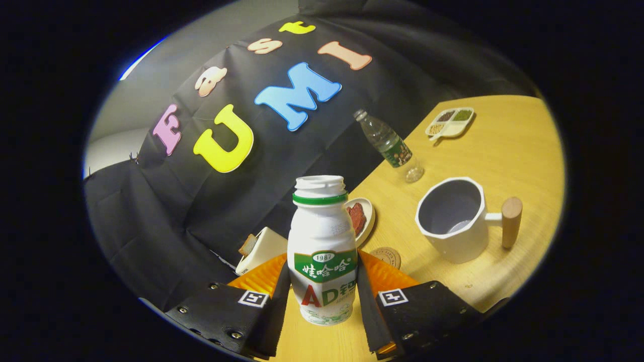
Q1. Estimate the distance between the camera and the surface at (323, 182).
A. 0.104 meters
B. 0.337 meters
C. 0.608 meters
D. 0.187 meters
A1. A. 0.104 meters

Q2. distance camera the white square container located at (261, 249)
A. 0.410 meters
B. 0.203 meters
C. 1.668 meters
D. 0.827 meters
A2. A. 0.410 meters

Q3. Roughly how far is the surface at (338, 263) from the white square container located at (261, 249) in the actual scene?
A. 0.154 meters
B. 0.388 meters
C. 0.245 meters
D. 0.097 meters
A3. B. 0.388 meters

